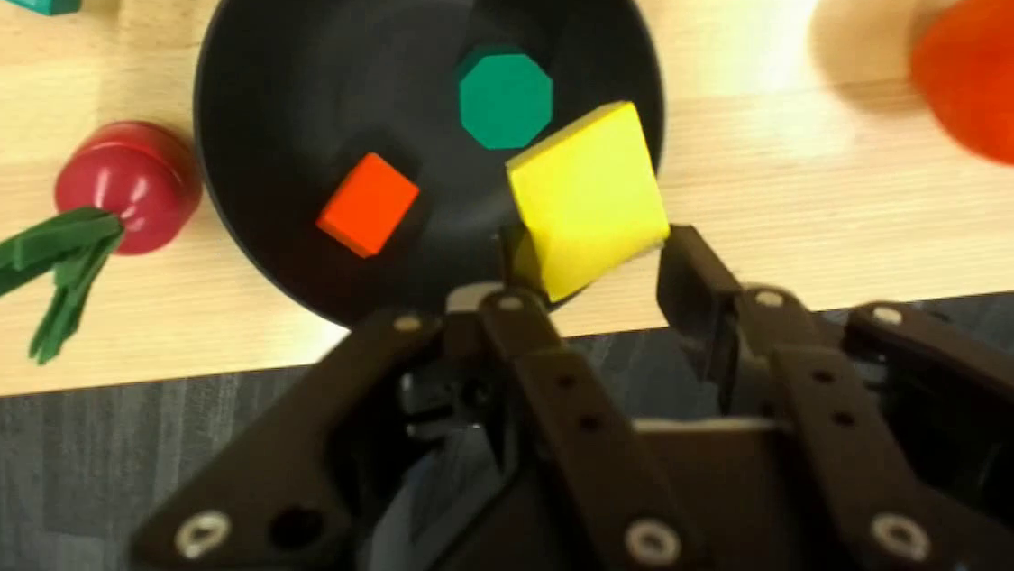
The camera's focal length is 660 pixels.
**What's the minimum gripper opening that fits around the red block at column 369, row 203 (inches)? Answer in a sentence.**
That'd be about 1.2 in.

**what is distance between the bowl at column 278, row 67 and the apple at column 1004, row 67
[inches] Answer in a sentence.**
I get 10.9 in.

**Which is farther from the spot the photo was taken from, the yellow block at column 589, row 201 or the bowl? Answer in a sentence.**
The more distant is the bowl.

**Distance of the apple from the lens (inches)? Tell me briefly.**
Close to 9.8 in.

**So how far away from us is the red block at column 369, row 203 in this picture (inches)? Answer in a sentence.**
It's roughly 11.3 in from the lens.

